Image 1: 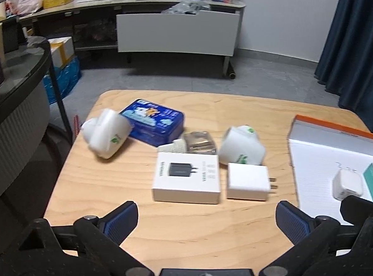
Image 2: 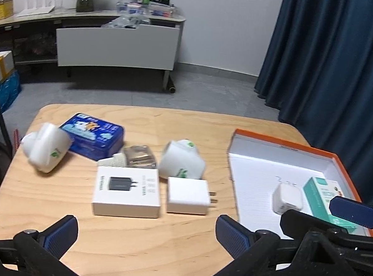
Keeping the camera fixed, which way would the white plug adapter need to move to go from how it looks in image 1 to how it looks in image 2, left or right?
Left

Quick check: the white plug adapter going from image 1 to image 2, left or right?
Left

